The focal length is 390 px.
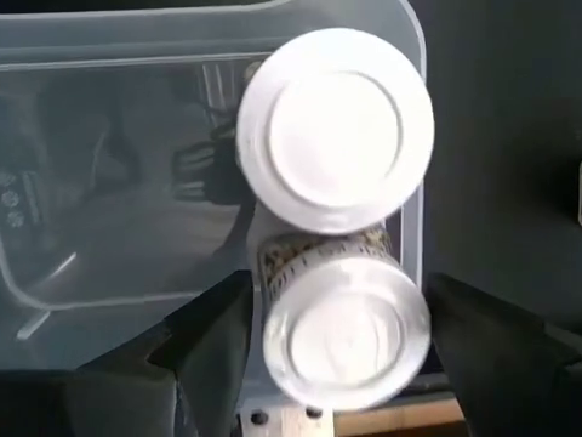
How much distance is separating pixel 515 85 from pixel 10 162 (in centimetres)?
27.0

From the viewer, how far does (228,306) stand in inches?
3.26

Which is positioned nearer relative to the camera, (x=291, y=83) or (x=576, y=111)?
(x=291, y=83)

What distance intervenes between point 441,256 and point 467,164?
57mm

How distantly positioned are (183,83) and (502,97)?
173 mm

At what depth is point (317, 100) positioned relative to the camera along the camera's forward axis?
89mm

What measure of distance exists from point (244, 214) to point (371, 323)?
0.131 m

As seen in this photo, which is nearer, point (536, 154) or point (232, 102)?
point (232, 102)

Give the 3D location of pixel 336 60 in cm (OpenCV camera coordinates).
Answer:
(1.0, -3.5, 8.7)

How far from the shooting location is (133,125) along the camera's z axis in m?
0.200

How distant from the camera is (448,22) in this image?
0.669 feet

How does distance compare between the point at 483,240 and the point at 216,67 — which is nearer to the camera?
the point at 216,67

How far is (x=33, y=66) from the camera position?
0.627 feet

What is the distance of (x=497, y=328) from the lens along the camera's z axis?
0.070m

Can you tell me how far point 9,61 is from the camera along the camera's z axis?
0.626 ft

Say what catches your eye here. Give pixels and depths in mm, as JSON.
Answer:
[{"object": "white-lidded spice jar", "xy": [336, 334], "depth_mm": 95}]

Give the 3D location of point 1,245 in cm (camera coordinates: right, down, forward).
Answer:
(-15.1, 1.4, 20.9)

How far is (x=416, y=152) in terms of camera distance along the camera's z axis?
3.63 inches
